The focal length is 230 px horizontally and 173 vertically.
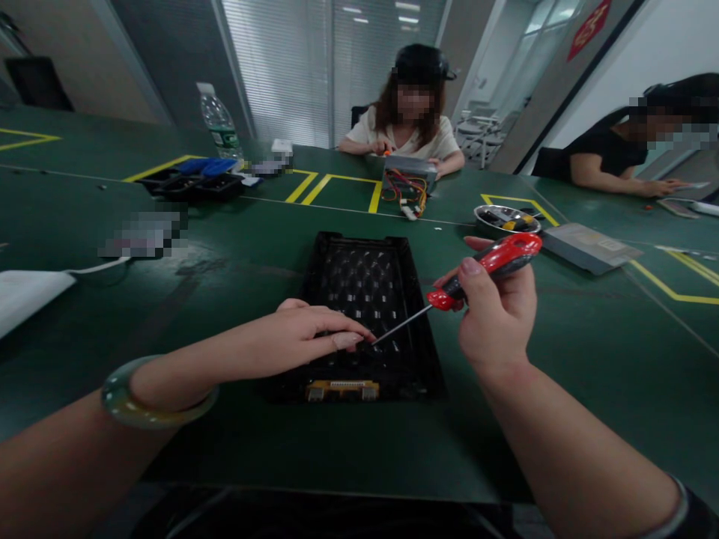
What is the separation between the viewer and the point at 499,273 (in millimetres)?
171

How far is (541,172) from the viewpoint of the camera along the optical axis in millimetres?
1250

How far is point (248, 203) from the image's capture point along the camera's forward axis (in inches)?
24.16

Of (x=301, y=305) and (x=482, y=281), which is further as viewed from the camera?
(x=301, y=305)

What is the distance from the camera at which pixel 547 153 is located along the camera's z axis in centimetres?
122.5

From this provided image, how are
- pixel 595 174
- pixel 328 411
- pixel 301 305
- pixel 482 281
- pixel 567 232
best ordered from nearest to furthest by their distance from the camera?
pixel 482 281 < pixel 328 411 < pixel 301 305 < pixel 567 232 < pixel 595 174

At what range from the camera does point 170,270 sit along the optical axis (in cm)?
40.6

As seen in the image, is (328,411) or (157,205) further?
(157,205)

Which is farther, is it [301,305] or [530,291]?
[301,305]

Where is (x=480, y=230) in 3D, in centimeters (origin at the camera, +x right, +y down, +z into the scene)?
(31.3, -13.2, 57.5)

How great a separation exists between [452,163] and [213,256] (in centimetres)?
93.3

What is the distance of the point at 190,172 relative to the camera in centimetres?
61.8

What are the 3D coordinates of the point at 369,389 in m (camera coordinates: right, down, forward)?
(0.012, 0.168, 0.239)

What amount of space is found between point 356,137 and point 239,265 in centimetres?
102.1

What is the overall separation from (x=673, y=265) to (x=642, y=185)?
0.787 metres

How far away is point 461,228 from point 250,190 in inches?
22.75

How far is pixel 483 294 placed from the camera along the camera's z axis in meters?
0.156

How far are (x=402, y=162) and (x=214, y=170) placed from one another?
1.694 ft

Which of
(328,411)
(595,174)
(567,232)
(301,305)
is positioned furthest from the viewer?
(595,174)

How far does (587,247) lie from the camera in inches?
18.89

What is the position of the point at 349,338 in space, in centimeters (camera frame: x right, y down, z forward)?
(-0.9, 9.4, 23.7)

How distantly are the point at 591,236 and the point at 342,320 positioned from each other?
68.4 centimetres

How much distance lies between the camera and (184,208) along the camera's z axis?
55.1cm
